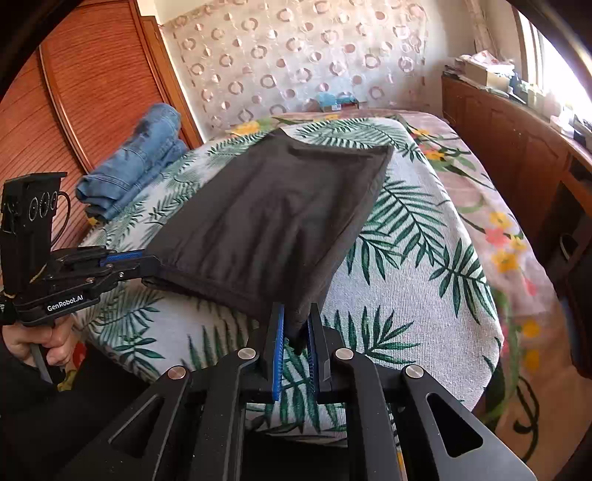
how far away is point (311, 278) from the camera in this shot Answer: 0.143m.
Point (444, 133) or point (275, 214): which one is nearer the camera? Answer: Point (275, 214).
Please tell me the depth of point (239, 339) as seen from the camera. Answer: 0.147m.
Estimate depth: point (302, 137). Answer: 0.365m.
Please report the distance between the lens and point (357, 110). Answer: 1.176m.
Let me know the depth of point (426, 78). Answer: 1.265m.
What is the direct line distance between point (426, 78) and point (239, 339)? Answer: 2.236m.
